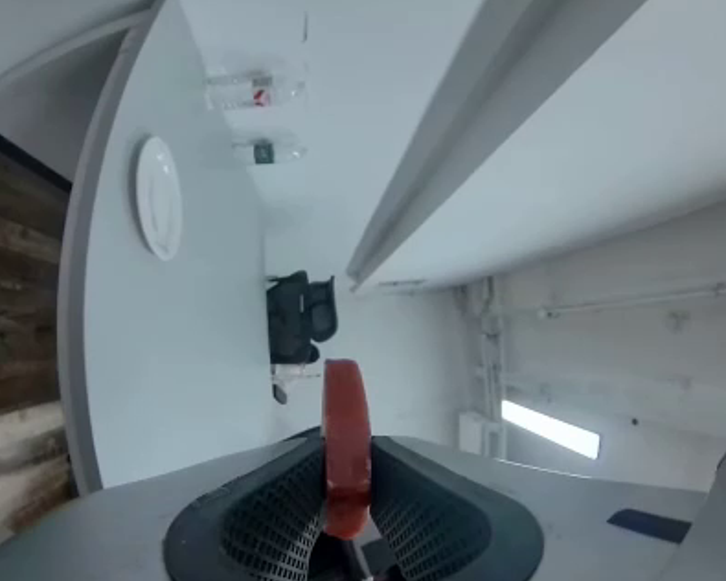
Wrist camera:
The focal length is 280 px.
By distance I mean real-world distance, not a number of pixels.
As the crow flies, the point at x=554, y=296 to the point at x=418, y=175 is 2113mm.
The camera is separated from the point at x=515, y=181 by 873mm.
Straight-line distance, the point at x=122, y=116 to the point at x=280, y=216: 1158mm.
